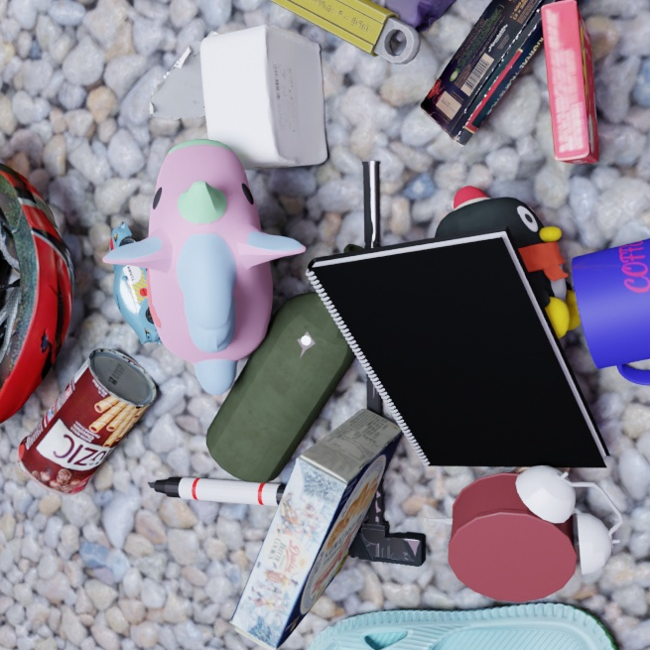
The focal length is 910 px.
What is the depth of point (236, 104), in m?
0.64
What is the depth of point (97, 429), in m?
0.78
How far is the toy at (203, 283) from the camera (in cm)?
64.1
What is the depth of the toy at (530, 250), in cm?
64.1
